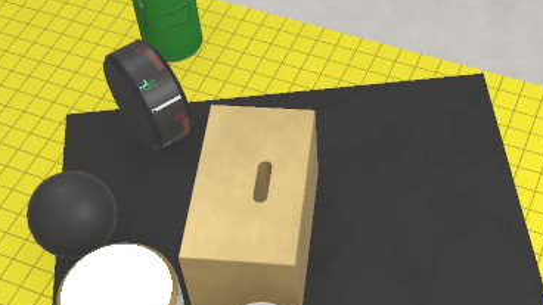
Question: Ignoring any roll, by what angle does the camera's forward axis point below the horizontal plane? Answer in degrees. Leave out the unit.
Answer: 52

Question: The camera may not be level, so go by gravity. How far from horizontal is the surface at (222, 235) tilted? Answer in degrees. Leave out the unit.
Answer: 0

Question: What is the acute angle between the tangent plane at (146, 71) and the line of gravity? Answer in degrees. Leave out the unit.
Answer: 71

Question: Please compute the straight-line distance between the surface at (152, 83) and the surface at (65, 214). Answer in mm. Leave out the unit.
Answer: 120

